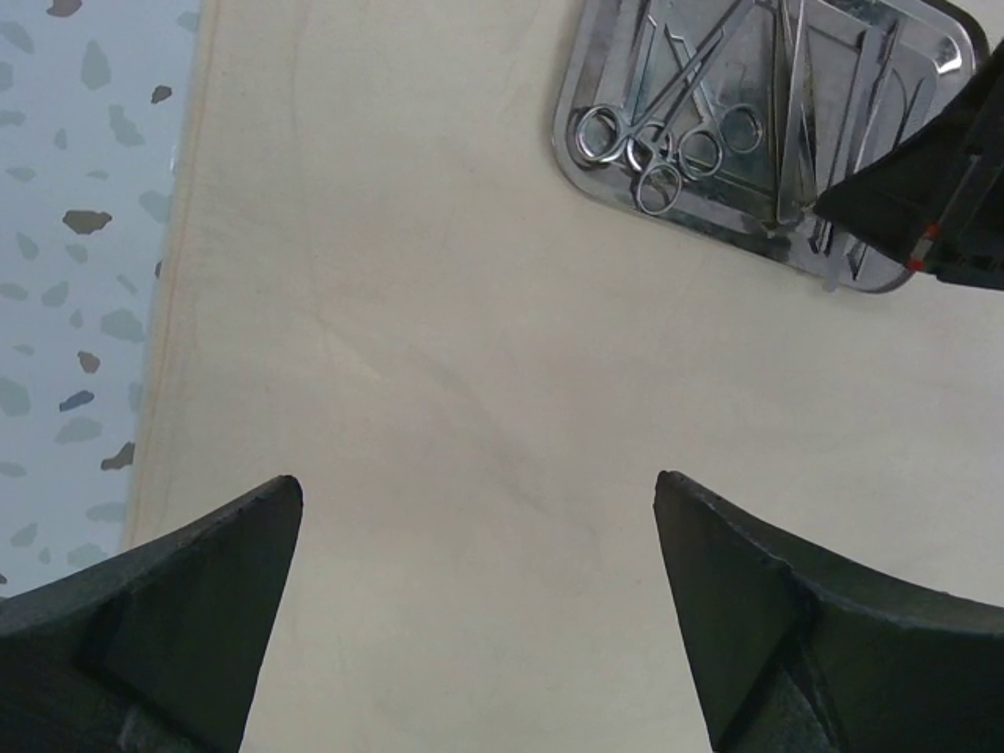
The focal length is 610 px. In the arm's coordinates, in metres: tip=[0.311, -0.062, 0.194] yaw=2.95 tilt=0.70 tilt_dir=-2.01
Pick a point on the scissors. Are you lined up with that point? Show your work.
Scissors: at (643, 140)
Spot straight below the gripper: (421, 372)
Gap right in the picture ~ 0.119 m
Gap up in the picture ~ 0.122 m
Picture right, in the arm's axes = (cos(yaw), sin(yaw)) = (cos(2.95), sin(2.95)) = (-0.982, 0.190)
Picture up, in the arm's axes = (-sin(yaw), cos(yaw)) = (-0.190, -0.982)
Move = gap right * picture right + gap up * picture up = 0.119 * (-0.982, 0.190) + 0.122 * (-0.190, -0.982) = (-0.140, -0.097) m
Target = tip + move = (0.311, -0.062) + (-0.140, -0.097) = (0.171, -0.159) m
Length of the move = sqrt((-0.140)**2 + (-0.097)**2) = 0.170 m
Lined up (within 0.02 m)? 0.170 >= 0.02, so no
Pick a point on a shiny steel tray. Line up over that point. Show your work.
Shiny steel tray: at (938, 46)
Spot straight below the gripper: (421, 372)
Gap right in the picture ~ 0.300 m
Gap up in the picture ~ 0.185 m
Picture right, in the arm's axes = (cos(yaw), sin(yaw)) = (cos(2.95), sin(2.95)) = (-0.982, 0.190)
Picture up, in the arm's axes = (-sin(yaw), cos(yaw)) = (-0.190, -0.982)
Move = gap right * picture right + gap up * picture up = 0.300 * (-0.982, 0.190) + 0.185 * (-0.190, -0.982) = (-0.330, -0.125) m
Target = tip + move = (0.311, -0.062) + (-0.330, -0.125) = (-0.019, -0.187) m
Length of the move = sqrt((-0.330)**2 + (-0.125)**2) = 0.353 m
Lined up before moving (within 0.02 m)? 0.353 >= 0.02, so no
